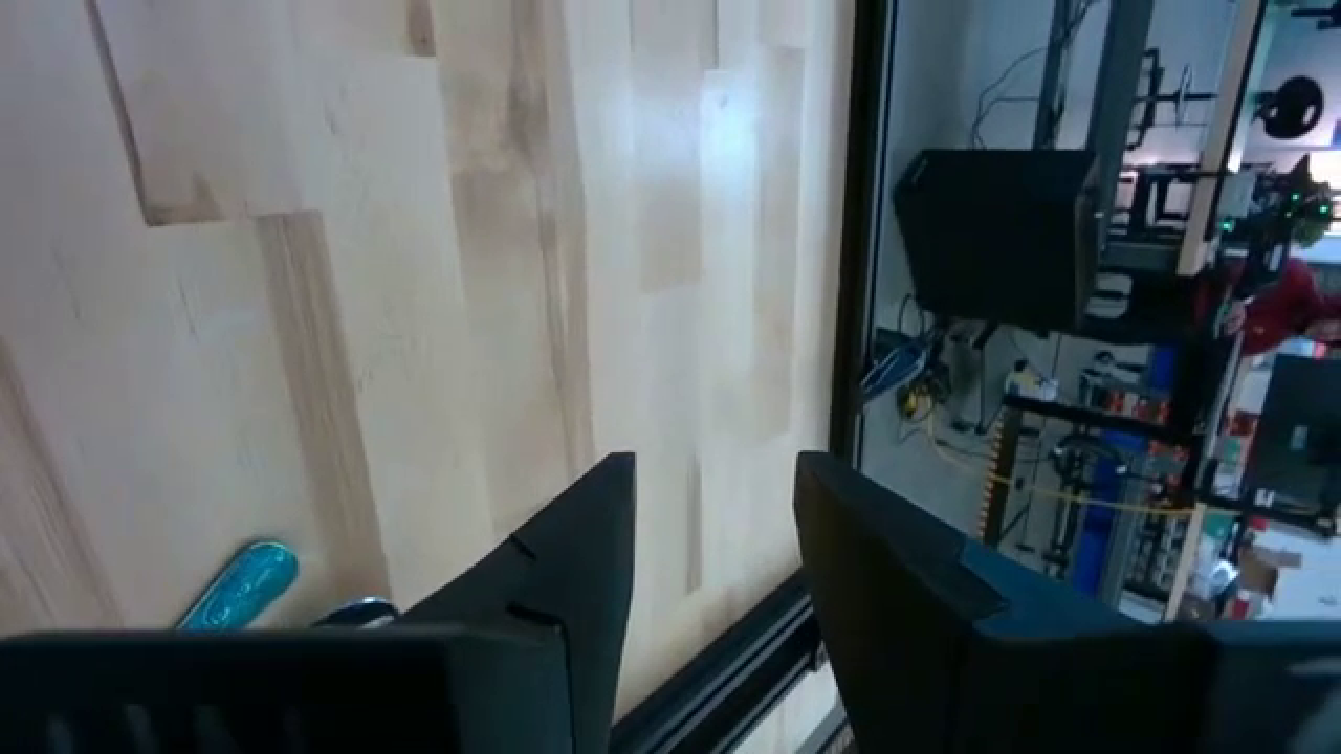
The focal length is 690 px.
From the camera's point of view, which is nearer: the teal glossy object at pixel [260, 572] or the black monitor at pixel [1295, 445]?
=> The teal glossy object is closest.
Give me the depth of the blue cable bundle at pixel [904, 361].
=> Approximately 0.475 meters.
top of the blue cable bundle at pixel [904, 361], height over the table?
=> Its top is 0.030 meters up.
